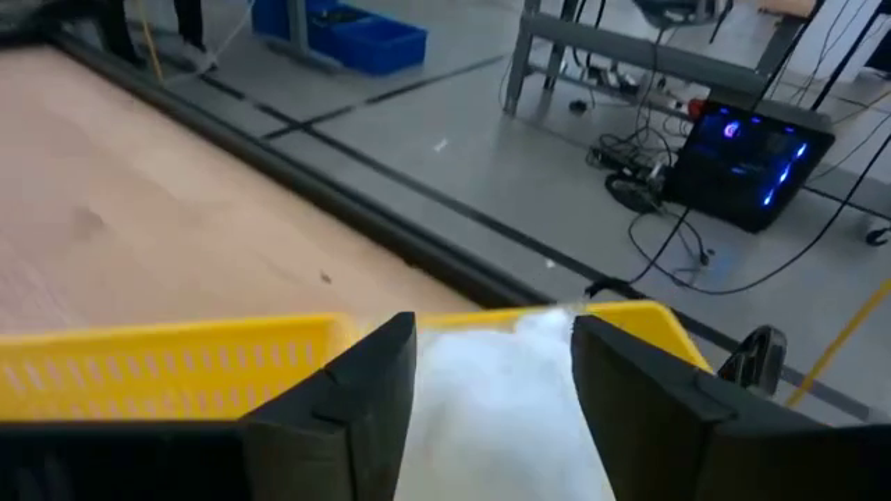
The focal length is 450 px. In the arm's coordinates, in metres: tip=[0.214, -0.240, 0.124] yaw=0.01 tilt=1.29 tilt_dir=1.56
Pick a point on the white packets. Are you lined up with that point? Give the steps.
White packets: at (501, 405)
Spot straight below the gripper: (455, 479)
Gap right in the image ≈ 0.015 m
Gap up in the image ≈ 0.021 m
Image right, in the arm's axes = (cos(yaw), sin(yaw)) = (cos(0.01), sin(0.01)) = (1.000, 0.010)
Image up, in the arm's axes = (-sin(yaw), cos(yaw)) = (-0.010, 1.000)
Move = gap right × image right + gap up × image up = 0.015 × (1.000, 0.010) + 0.021 × (-0.010, 1.000) = (0.015, 0.021) m
New position = tip + move = (0.214, -0.240) + (0.015, 0.021) = (0.229, -0.219) m
Distance to move = √(0.015² + 0.021²) = 0.026 m
Lined up (within 0.02 m)? 0.026 ≥ 0.02, so no
